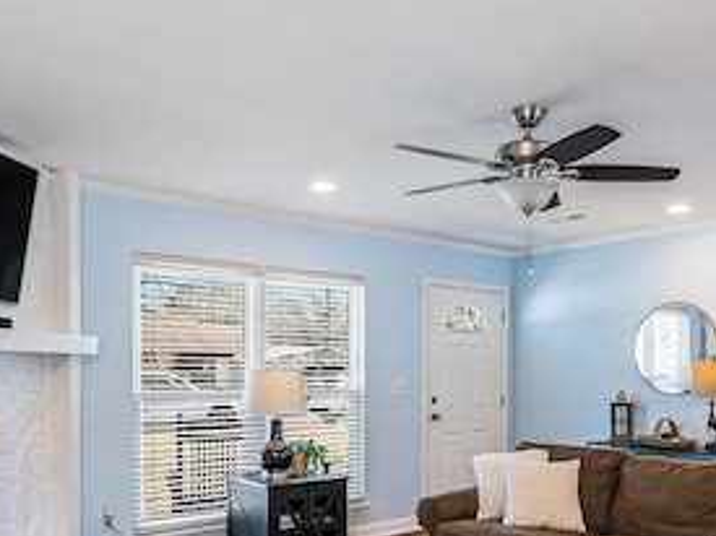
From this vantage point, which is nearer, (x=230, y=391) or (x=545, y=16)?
(x=545, y=16)

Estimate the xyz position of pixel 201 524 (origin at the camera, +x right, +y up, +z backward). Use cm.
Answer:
(-101, -169, -493)

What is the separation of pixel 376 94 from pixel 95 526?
3.05 metres

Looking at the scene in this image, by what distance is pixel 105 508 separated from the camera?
181 inches

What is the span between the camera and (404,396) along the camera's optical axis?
6.00 m

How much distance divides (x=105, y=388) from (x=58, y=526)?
839mm

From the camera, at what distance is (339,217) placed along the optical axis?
5654mm

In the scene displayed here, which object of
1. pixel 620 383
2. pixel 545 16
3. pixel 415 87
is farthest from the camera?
pixel 620 383

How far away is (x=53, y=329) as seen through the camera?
178 inches

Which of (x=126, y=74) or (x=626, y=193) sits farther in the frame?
(x=626, y=193)

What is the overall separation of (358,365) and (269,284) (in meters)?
0.94

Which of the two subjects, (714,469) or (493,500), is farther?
(493,500)

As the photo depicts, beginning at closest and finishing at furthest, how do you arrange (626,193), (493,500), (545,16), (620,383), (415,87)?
1. (545,16)
2. (415,87)
3. (493,500)
4. (626,193)
5. (620,383)

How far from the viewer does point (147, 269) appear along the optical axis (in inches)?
197

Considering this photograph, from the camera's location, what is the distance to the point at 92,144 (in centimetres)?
412

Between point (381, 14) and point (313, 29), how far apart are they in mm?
259

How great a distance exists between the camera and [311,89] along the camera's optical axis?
325 centimetres

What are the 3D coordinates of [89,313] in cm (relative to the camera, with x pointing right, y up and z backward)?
(-156, -30, -470)

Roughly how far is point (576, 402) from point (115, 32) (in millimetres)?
4720

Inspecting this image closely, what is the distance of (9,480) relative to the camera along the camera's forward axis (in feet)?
13.5

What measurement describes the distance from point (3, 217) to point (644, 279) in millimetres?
4387

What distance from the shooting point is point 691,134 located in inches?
141

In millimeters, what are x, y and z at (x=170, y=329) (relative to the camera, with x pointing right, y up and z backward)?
(-1182, -421, -5040)
